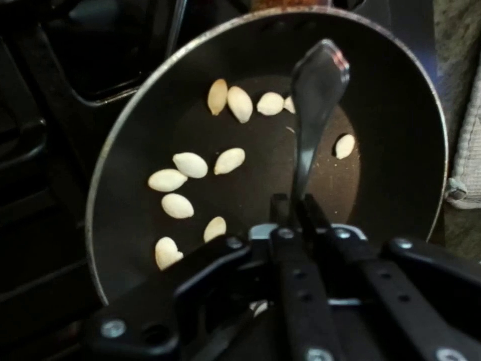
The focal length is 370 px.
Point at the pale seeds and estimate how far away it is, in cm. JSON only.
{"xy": [190, 165], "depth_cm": 19.9}
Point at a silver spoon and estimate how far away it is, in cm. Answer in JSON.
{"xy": [309, 125], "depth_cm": 14.8}
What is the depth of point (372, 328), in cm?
8.7
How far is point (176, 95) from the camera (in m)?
0.179
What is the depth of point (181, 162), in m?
0.196
